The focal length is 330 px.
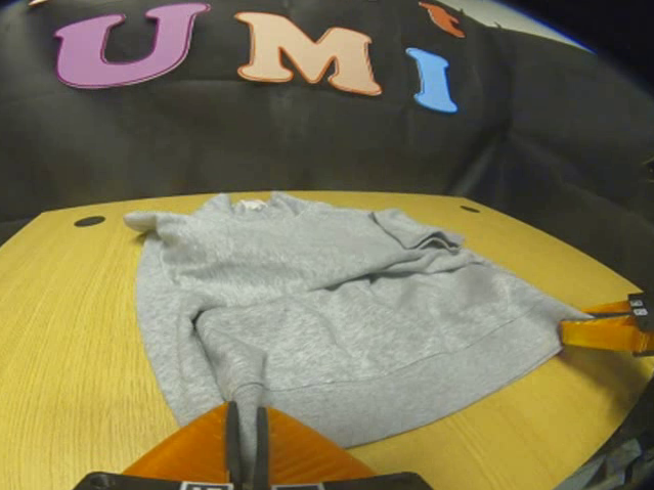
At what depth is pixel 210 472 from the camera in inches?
2.79

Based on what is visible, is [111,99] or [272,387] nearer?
[272,387]

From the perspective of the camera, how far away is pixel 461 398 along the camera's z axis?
0.589 ft

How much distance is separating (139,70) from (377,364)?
2.480ft

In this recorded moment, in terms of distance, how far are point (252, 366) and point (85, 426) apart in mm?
109

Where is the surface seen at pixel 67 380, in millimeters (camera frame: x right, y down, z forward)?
(-166, 95, 144)

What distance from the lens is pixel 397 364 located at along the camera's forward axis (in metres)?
0.20

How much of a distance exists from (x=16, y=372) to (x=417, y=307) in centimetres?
32.6

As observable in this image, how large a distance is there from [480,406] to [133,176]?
76.2cm

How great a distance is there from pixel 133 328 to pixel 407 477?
22.8cm

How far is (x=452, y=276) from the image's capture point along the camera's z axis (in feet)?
1.12

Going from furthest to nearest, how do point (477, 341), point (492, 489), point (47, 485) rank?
point (477, 341) > point (492, 489) > point (47, 485)

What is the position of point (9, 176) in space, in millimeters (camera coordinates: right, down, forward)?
(-655, -217, 444)

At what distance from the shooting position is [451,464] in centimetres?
13.1

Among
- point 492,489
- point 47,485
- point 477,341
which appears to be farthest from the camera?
point 477,341

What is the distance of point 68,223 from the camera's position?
461mm

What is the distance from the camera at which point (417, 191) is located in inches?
33.88

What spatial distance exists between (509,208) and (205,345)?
1011 mm

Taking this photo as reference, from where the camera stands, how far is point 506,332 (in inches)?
9.75

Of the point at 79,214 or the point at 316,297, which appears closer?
the point at 316,297

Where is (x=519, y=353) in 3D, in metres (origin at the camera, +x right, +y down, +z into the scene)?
(0.167, 0.090, 0.226)

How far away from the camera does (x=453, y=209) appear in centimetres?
76.5

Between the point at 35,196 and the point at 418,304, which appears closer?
the point at 418,304
